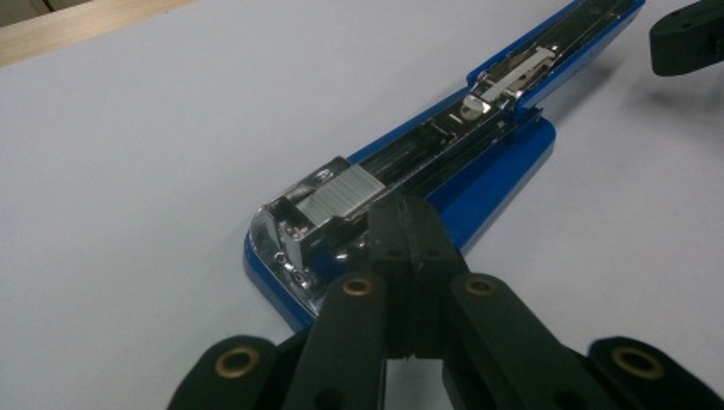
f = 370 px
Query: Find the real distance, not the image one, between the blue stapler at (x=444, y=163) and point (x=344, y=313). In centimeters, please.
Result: 7.5cm.
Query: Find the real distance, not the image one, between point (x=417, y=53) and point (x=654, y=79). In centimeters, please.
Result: 12.8cm.
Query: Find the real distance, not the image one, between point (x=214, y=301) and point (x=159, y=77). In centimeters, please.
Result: 13.3cm.
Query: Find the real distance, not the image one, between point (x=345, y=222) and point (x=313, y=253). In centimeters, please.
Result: 1.1cm.
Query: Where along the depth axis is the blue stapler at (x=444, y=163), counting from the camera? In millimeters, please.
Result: 124mm.
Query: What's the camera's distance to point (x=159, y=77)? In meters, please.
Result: 0.191m.
